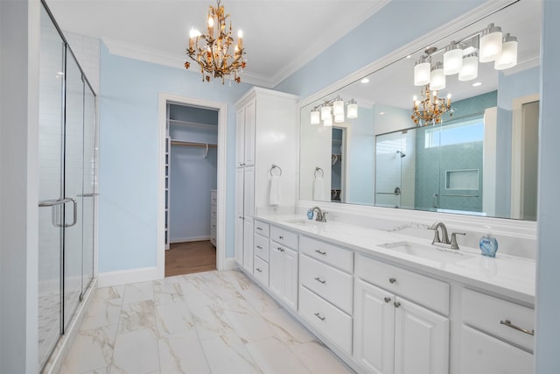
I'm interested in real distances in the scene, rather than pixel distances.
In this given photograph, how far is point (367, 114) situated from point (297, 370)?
6.84 ft

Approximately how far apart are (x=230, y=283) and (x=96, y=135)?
92.9 inches

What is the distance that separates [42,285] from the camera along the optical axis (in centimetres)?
153

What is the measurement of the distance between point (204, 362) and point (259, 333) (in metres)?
0.50

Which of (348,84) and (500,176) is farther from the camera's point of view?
(348,84)

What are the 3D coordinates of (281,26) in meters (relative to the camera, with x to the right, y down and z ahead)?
(0.01, -1.68, 2.72)

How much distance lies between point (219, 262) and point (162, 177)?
1.41 meters

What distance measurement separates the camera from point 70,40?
2863 millimetres

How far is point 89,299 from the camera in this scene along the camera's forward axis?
2.57 metres

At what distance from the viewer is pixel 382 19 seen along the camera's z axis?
2.17 metres

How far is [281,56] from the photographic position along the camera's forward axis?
11.0 ft

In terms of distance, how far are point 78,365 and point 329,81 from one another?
322 cm

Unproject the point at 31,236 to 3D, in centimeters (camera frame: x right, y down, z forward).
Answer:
(-110, 22, 114)

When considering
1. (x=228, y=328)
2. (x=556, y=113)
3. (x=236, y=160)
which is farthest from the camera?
(x=236, y=160)

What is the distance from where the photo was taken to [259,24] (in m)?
2.68

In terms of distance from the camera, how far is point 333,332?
1.78 metres

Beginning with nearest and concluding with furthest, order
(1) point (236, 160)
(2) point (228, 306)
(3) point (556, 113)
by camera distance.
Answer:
(3) point (556, 113), (2) point (228, 306), (1) point (236, 160)

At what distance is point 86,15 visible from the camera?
8.54 feet

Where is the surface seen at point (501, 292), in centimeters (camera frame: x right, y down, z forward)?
(82, 39, 95)

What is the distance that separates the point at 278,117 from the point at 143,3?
5.71 feet

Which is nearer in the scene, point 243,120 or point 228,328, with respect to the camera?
point 228,328

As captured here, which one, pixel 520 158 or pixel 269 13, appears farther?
pixel 269 13

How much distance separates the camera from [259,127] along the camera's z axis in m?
3.18
